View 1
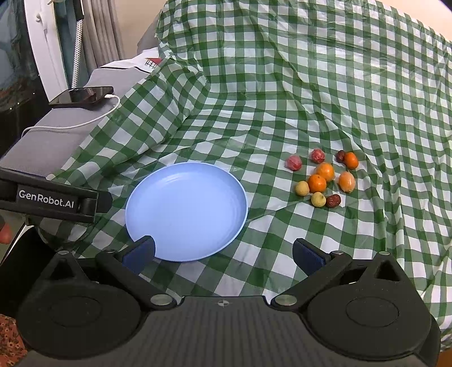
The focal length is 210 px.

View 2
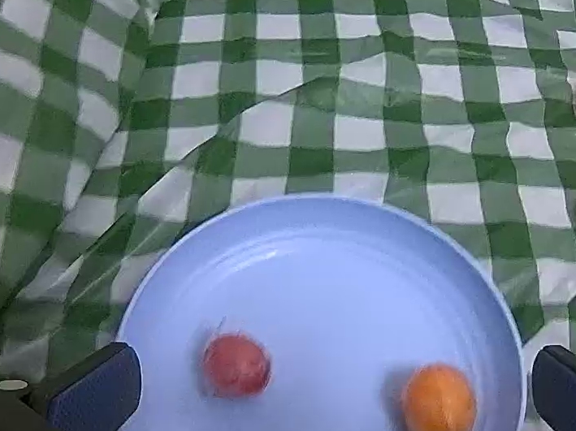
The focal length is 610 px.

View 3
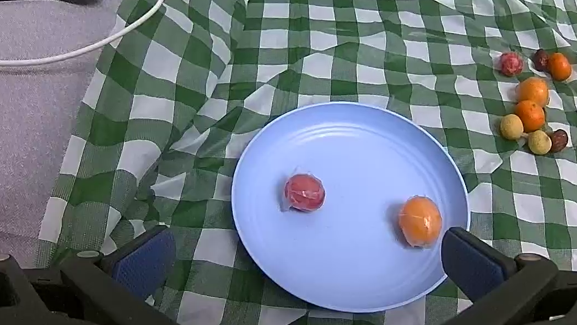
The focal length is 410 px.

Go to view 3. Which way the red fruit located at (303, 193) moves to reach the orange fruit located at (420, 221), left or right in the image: right.
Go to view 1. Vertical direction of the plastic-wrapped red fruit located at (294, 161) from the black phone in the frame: down
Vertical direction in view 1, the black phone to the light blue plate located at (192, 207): down.
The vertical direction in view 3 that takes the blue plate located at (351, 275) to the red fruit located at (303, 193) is up.
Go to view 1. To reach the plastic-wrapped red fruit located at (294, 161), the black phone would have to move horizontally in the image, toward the right.
